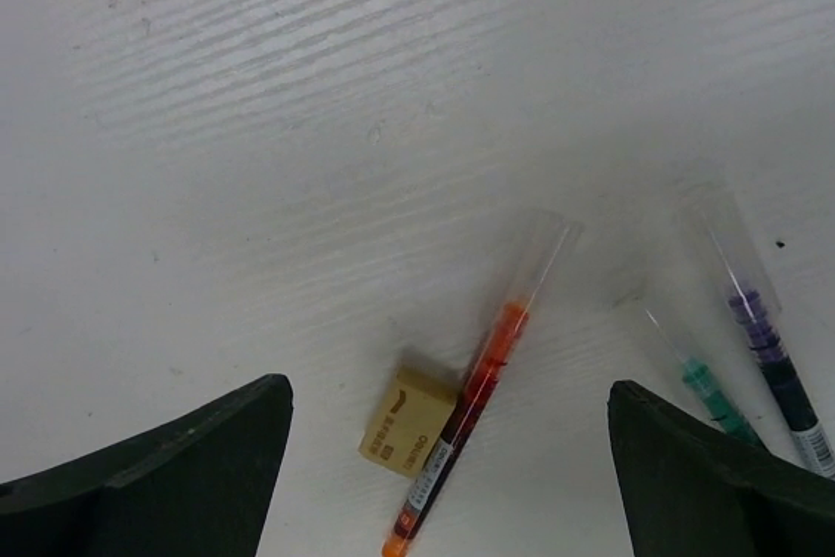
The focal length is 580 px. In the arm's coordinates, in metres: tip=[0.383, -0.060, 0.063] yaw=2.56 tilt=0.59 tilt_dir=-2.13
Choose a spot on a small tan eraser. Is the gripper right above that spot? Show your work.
Small tan eraser: at (416, 406)
Going straight down, the gripper lands at: (453, 337)
Gap right in the picture ≈ -0.012 m
Gap up in the picture ≈ -0.021 m
Picture right, in the arm's axes = (cos(yaw), sin(yaw)) = (cos(2.56), sin(2.56)) = (-0.836, 0.549)
Picture up, in the arm's axes = (-sin(yaw), cos(yaw)) = (-0.549, -0.836)
Move = gap right × picture right + gap up × picture up = -0.012 × (-0.836, 0.549) + (-0.021) × (-0.549, -0.836) = (0.022, 0.011) m
Goal = tip + move = (0.383, -0.060) + (0.022, 0.011) = (0.405, -0.049) m
Distance to move = √(0.022² + 0.011²) = 0.025 m
Lined up (within 0.02 m)? 0.025 ≥ 0.02, so no
